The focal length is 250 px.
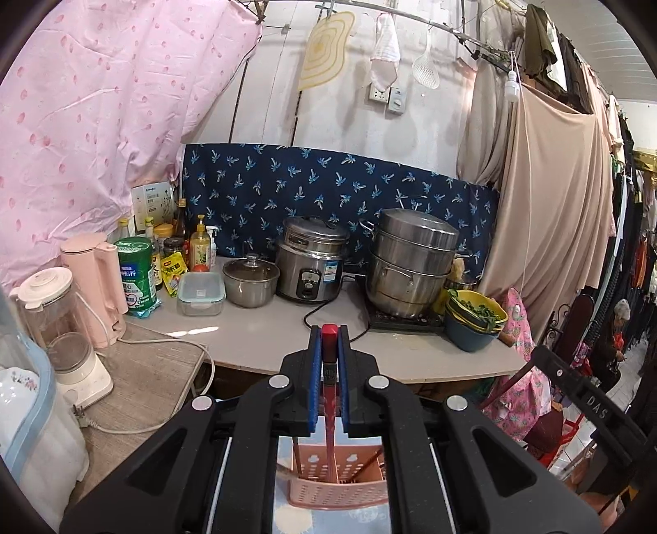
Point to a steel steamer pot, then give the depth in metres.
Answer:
(411, 263), 0.717 metres

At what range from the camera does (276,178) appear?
0.955 meters

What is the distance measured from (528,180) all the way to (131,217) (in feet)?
5.346

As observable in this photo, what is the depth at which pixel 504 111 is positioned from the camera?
31.59 inches

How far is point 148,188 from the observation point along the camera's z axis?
72.3 cm

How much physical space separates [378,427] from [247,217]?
1.071 meters

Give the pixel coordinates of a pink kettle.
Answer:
(95,284)

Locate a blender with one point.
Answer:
(66, 329)

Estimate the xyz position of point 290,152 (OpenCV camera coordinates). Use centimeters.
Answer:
(-15.3, -44.8, 91.4)

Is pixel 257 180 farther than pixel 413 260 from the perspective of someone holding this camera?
Yes

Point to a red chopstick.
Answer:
[329, 386]

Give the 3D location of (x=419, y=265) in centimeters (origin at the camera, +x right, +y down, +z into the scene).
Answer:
(26.3, -0.4, 71.2)

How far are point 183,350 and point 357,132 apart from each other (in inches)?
41.26

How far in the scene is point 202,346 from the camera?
51.4cm

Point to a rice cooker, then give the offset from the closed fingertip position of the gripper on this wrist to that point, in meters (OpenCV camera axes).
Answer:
[310, 259], offset (-0.058, -0.056, 0.654)

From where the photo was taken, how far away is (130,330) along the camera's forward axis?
482 millimetres

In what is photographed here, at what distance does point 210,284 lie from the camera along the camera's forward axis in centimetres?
71.9

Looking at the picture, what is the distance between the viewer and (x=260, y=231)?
1057mm

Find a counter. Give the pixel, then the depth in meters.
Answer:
(288, 329), 0.708 meters

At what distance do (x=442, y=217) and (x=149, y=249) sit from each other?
1.130 meters

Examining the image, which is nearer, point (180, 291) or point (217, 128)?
point (180, 291)

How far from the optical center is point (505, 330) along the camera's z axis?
85.2 centimetres

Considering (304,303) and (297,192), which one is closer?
(304,303)
